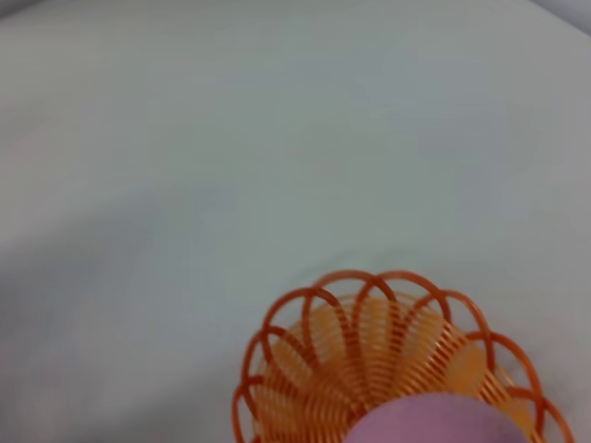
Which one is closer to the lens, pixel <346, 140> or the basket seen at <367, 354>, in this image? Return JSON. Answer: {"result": "basket seen at <367, 354>"}
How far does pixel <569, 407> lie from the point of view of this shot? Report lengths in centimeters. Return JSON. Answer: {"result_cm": 29.2}
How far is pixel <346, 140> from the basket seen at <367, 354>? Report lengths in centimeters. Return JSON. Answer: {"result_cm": 16.8}
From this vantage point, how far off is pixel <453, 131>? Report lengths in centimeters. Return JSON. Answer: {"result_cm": 41.3}
